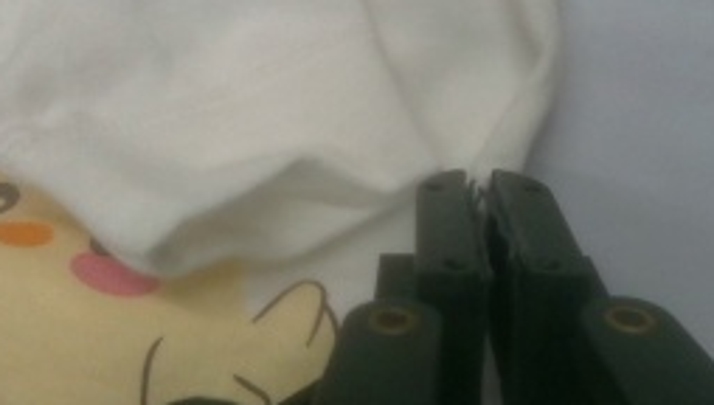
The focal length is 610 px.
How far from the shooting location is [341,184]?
0.106 meters

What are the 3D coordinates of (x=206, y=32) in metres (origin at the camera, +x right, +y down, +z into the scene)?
(-0.032, -0.037, 0.135)

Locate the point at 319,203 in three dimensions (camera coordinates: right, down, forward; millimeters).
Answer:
(-6, 0, 106)

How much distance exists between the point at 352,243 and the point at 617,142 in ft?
0.216

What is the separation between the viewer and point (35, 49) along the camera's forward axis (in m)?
0.131

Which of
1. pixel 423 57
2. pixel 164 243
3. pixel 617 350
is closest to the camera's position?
pixel 617 350

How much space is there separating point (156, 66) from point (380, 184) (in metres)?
0.058

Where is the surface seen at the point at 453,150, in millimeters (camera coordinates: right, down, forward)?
(18, -10, 111)

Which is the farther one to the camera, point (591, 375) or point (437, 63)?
point (437, 63)

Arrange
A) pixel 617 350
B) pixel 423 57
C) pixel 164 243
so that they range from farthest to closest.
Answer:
1. pixel 423 57
2. pixel 164 243
3. pixel 617 350

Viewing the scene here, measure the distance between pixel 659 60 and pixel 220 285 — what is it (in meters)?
0.107

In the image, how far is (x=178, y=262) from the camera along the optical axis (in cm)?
10.3

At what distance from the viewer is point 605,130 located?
12.7cm

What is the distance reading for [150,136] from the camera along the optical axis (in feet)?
0.386

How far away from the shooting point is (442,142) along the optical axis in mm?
113

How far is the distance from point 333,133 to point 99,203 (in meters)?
0.041

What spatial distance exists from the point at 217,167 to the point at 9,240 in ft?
0.132

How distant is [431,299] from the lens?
7.6cm

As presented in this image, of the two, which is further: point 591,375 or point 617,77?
point 617,77

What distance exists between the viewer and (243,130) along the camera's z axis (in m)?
0.115

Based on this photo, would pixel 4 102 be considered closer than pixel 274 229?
No

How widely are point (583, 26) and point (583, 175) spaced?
0.128 feet

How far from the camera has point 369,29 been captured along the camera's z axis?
4.92 inches
